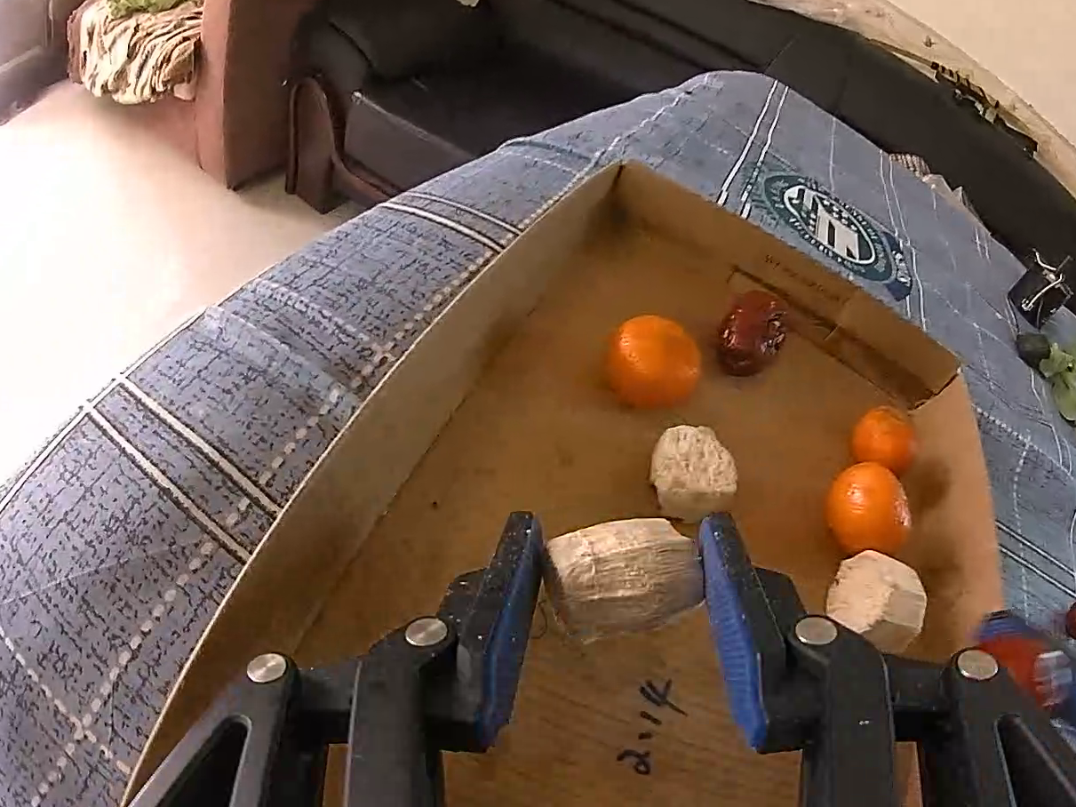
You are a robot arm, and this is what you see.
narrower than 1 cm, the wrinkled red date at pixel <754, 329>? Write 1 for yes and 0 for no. 0
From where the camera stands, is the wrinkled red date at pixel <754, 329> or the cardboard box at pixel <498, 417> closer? When the wrinkled red date at pixel <754, 329> and the cardboard box at pixel <498, 417> are compared by distance to the camera, the closer is the cardboard box.
